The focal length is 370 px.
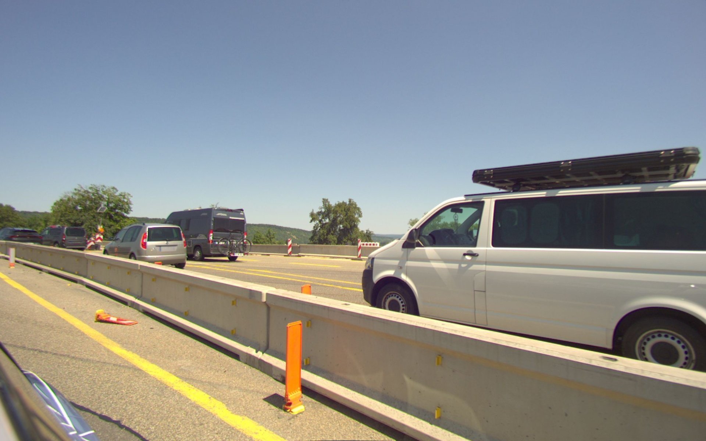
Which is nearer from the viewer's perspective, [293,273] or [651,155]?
[651,155]

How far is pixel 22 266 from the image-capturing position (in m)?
14.2

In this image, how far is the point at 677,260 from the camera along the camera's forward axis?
3295 mm

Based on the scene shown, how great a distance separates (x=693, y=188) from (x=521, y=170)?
1.52 m

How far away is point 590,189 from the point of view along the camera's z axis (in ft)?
12.7

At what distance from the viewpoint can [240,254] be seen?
16701mm

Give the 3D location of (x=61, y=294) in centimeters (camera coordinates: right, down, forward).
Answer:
(-627, 160, 803)

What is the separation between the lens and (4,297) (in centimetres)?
762

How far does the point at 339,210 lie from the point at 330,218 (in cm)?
245

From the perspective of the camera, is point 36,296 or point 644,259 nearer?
point 644,259

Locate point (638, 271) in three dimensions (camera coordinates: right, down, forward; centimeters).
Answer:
(274, 48, 346)

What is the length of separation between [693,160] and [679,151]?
5.7 inches

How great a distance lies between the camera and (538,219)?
13.7 ft

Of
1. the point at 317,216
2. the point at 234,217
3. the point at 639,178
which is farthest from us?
the point at 317,216

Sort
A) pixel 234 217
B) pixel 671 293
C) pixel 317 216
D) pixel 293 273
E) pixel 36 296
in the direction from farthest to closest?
pixel 317 216, pixel 234 217, pixel 293 273, pixel 36 296, pixel 671 293

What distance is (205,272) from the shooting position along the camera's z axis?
489 inches

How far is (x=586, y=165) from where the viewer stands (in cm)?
396

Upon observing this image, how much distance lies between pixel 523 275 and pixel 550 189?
100 cm

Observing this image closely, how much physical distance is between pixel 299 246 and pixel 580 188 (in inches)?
866

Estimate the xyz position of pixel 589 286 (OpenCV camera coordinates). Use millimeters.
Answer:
(2438, 662, 3700)

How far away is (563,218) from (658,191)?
0.83m

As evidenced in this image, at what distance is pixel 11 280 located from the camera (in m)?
10.3

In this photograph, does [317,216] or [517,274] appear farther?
[317,216]
